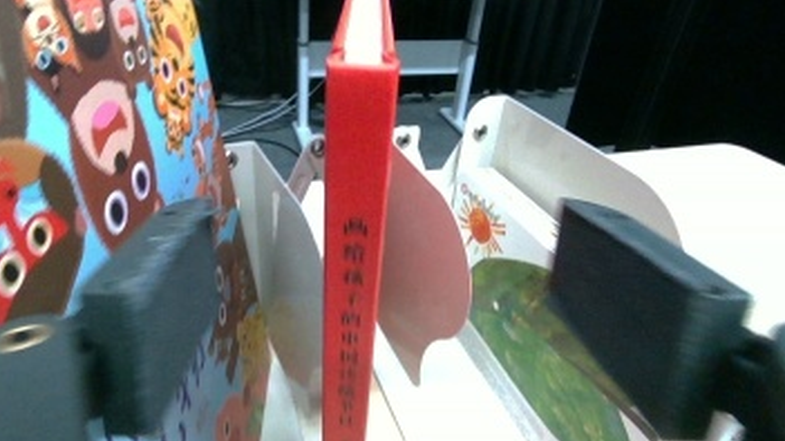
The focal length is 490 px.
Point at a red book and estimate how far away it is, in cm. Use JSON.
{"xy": [363, 66], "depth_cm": 7.4}
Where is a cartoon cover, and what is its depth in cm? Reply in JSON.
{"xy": [43, 133], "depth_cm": 10.2}
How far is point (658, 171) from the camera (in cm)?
59.4
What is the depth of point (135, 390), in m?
0.063
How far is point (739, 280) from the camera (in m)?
0.423
